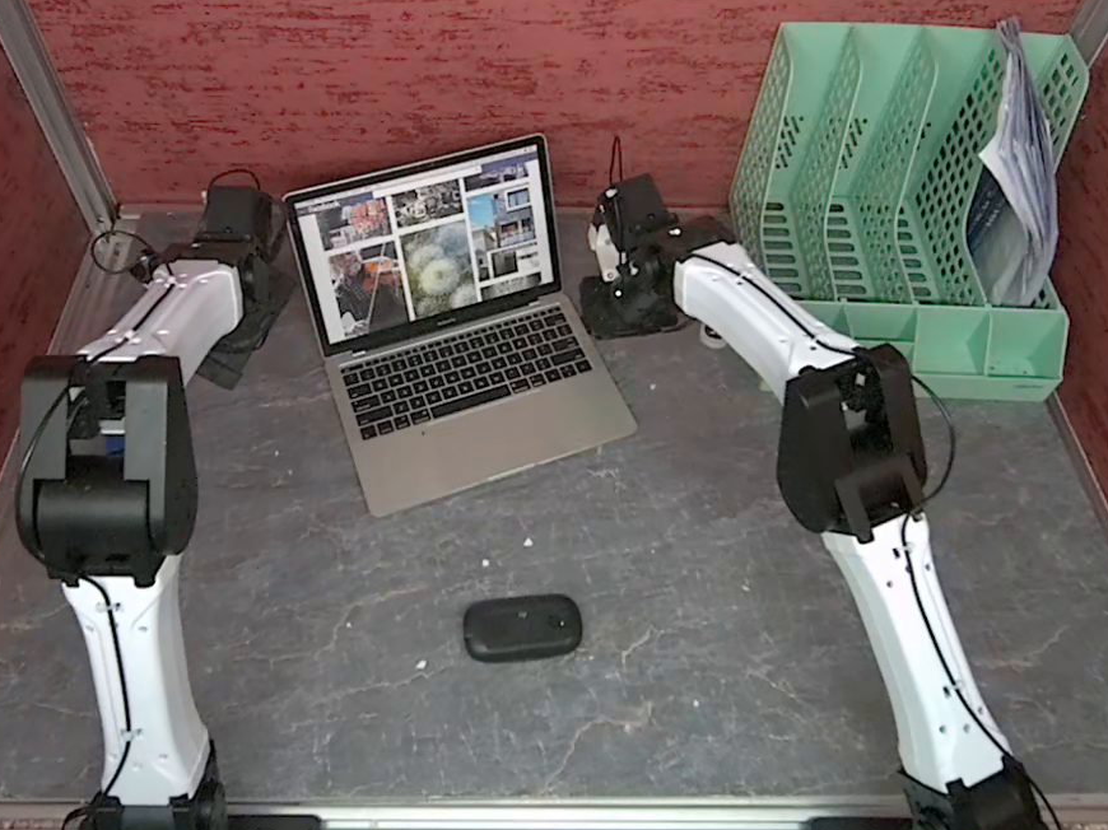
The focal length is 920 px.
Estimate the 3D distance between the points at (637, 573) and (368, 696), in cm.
28.3
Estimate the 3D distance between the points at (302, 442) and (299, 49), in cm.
45.4
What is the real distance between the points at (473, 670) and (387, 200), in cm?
49.1
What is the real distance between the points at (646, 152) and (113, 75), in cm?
66.3
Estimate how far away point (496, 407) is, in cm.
103.6
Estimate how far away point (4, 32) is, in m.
1.020
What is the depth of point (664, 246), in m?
0.823
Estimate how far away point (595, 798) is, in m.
0.791
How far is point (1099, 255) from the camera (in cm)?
104.0
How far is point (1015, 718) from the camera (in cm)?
83.7
